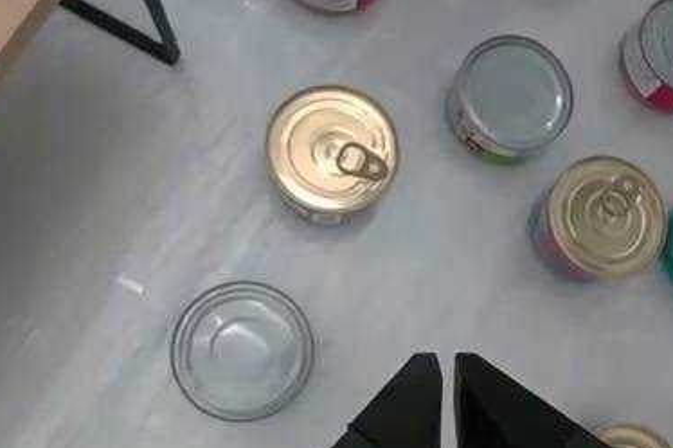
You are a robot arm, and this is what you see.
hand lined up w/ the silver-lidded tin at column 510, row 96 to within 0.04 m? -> no
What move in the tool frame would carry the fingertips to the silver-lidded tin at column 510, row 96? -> right by 0.076 m / up by 0.040 m / forward by 0.337 m
